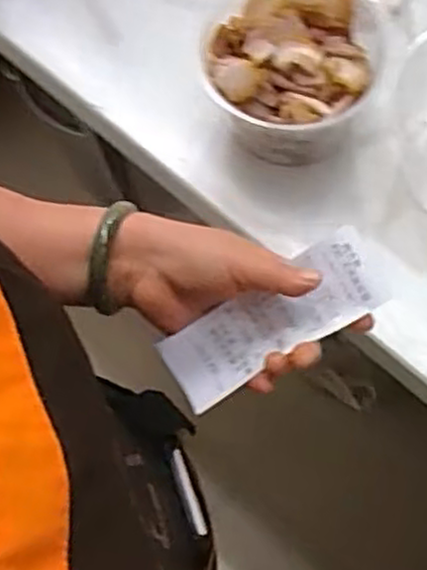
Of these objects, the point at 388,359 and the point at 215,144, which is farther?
the point at 215,144

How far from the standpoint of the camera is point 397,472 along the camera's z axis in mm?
1274

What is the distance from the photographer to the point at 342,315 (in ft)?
1.549

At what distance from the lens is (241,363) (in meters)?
0.487

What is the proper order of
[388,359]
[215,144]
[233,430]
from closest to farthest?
[388,359] < [215,144] < [233,430]

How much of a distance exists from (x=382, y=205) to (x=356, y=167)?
0.046m

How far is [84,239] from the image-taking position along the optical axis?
1.540ft

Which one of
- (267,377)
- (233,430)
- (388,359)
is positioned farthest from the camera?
(233,430)

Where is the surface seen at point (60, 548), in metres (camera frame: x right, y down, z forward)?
(-0.052, 0.091, 0.268)

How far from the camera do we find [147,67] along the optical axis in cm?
72.3

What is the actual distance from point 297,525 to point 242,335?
0.932 meters

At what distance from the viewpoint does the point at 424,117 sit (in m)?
0.687

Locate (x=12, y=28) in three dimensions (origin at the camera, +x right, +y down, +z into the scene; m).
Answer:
(-0.207, -0.265, 0.755)

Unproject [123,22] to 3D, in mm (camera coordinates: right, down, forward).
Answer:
(-92, -269, 742)

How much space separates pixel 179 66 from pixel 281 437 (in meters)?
0.819

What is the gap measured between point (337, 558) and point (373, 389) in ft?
1.185

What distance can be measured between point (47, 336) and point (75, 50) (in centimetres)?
45.5

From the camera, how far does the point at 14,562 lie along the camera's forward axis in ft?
0.813

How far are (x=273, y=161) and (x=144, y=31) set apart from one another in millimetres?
196

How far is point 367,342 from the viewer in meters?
0.624

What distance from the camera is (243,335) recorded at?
485mm

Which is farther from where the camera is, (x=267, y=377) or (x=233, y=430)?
(x=233, y=430)

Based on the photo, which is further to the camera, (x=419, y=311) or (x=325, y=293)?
(x=419, y=311)
